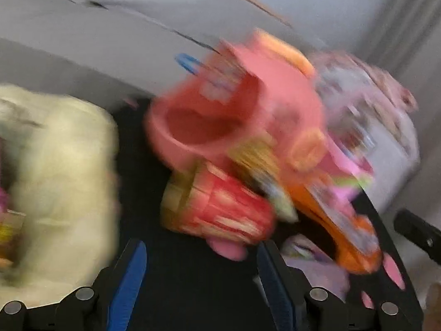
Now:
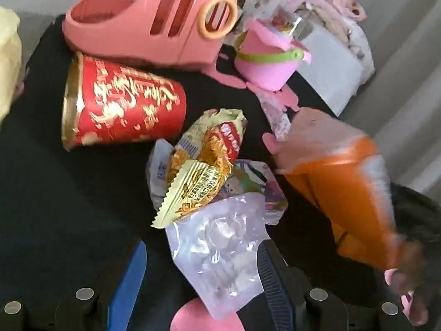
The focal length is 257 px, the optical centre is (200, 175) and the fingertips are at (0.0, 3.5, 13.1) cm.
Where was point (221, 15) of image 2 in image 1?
[311, 147]
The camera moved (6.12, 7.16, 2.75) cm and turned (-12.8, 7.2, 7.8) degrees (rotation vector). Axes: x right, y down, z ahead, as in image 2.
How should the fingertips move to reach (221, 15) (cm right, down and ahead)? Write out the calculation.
In image 1: (311, 147)
Lens distortion: too large to triangulate
Estimated depth ≈ 25.6 cm
Right of the camera ≈ 2.4 cm
Down from the camera ≈ -18.7 cm
Offset = (right, down, depth) - fingertips = (2.4, -18.7, 25.6) - (0.0, 3.5, 13.1) = (2.4, -22.2, 12.5) cm
Between the fingers? no
